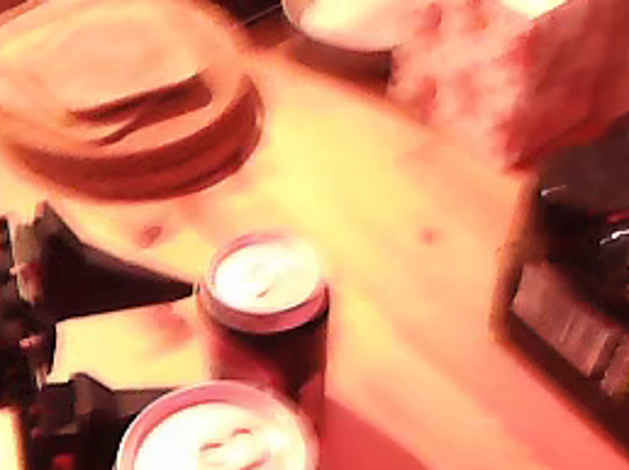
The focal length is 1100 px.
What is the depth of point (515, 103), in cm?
70.5
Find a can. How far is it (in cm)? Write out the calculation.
Location: (262, 295)
Endpoints: (208, 325), (328, 331)
Span in pixels = √((328 − 208)² + (331 − 325)²) = 120 px
Real span ≈ 5.7 cm
Depth = focal length × real span / span in pixels = 1100 × 5.7 / 120 = 52.2 cm
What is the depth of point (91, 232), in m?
0.70
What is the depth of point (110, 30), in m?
0.76
